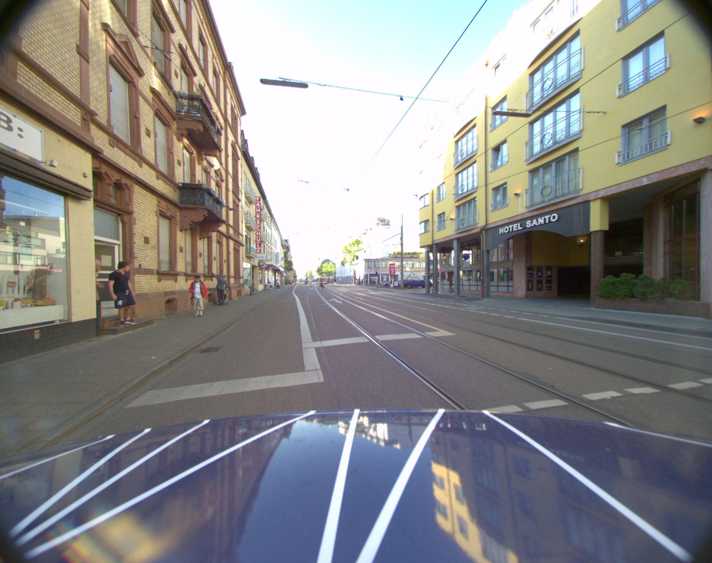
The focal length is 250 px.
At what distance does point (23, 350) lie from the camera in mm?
4491

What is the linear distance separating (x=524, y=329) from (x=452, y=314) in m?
3.66

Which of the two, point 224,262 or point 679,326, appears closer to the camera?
point 679,326

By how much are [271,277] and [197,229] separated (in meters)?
33.2

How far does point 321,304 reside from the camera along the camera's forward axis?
1692 centimetres

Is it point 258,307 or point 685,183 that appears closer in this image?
point 685,183

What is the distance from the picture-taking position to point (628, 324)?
27.6 ft

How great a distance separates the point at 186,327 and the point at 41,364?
3846 millimetres

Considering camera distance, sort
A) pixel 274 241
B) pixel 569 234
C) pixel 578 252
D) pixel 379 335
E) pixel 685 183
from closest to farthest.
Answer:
pixel 379 335
pixel 685 183
pixel 569 234
pixel 578 252
pixel 274 241

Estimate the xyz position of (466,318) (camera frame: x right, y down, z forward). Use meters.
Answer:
(4.51, 1.41, 10.32)

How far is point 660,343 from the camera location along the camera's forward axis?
20.9 ft

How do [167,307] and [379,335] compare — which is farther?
[167,307]

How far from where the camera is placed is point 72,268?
5.49m

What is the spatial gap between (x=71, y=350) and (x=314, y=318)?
703 cm

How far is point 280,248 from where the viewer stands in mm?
63128

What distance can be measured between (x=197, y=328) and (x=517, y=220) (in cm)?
1735

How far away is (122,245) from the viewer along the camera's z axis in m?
7.41

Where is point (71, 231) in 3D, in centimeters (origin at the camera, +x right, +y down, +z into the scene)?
(-623, -115, 544)

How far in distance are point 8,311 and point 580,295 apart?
2909 cm

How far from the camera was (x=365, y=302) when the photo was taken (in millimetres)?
17908

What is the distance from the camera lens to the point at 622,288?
10432 mm

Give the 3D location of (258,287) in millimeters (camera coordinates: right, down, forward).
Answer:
(-12380, 417, 31143)

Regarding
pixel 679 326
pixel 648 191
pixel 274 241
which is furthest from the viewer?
pixel 274 241
